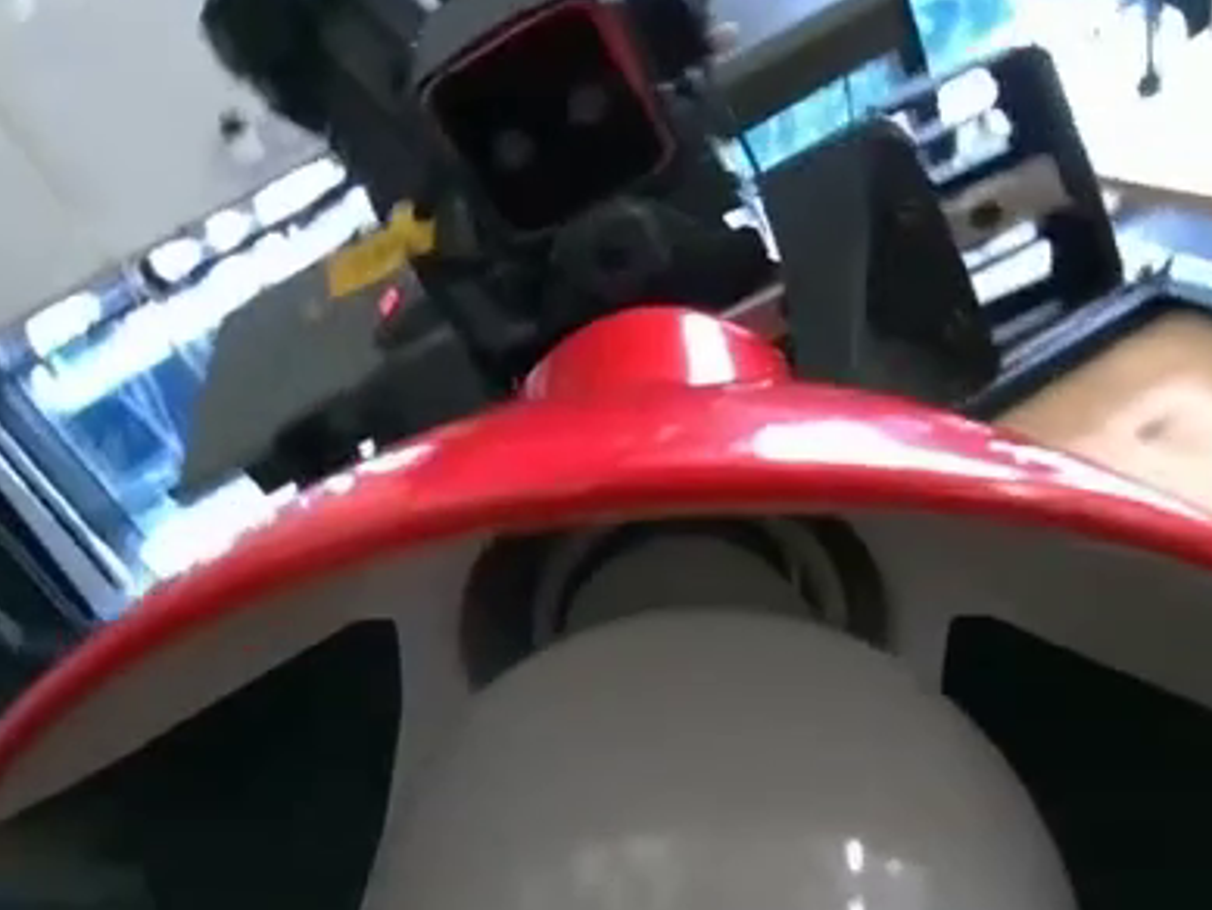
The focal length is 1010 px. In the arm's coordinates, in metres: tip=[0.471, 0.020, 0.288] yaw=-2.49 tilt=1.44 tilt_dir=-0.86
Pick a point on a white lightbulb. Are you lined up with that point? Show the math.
White lightbulb: pixel (696, 827)
Where the gripper would land if lowered straight down: below the image
Offset right in the image ≈ 0.006 m
Offset up in the image ≈ -0.043 m, ignoring height (the point only appears above the landing spot because of the viewpoint)
Image right, in the arm's axes = (cos(yaw), sin(yaw)) = (cos(-2.49), sin(-2.49)) = (-0.795, -0.606)
Image up, in the arm's axes = (-sin(yaw), cos(yaw)) = (0.606, -0.795)
Move = offset right × image right + offset up × image up = 0.006 × (-0.795, -0.606) + (-0.043) × (0.606, -0.795) = (-0.031, 0.031) m
New position = tip + move = (0.471, 0.020) + (-0.031, 0.031) = (0.440, 0.051) m
Distance to move = √((-0.031)² + 0.031²) = 0.044 m
Lined up (within 0.02 m)? 0.044 ≥ 0.02, so no
